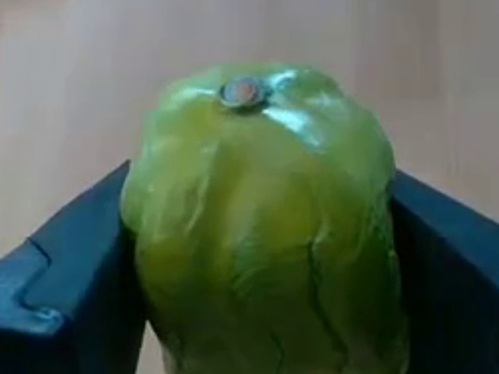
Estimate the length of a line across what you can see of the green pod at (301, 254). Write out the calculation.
Actual size: about 3.4 cm
Endpoints: (138, 269), (392, 247)
Size in the image = sqrt((392 - 138)^2 + (269 - 247)^2) = 255 px
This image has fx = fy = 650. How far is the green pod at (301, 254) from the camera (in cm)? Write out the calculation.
Distance from the camera = focal length * actual size / size in the image = 650 * 3.4 / 255 = 8.7 cm
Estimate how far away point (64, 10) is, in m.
0.43
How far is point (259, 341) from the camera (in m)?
0.08
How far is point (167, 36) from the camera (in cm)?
40.2
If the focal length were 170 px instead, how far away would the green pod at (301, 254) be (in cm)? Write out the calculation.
Distance from the camera = focal length * actual size / size in the image = 170 * 3.4 / 255 = 2.3 cm
